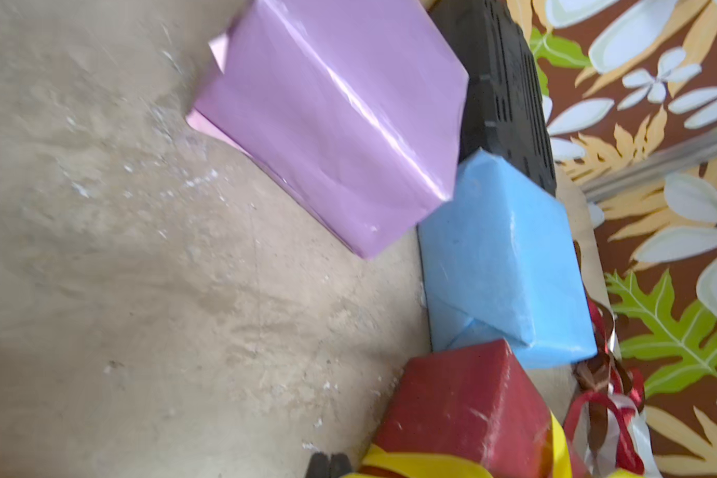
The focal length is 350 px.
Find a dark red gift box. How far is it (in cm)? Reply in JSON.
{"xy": [467, 409], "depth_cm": 18.8}
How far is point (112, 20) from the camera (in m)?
0.180
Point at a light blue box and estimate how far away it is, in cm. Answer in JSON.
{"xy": [498, 255], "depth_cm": 24.4}
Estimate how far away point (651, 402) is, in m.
0.620
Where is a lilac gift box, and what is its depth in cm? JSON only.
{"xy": [332, 91], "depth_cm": 16.1}
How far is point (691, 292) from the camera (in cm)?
61.1
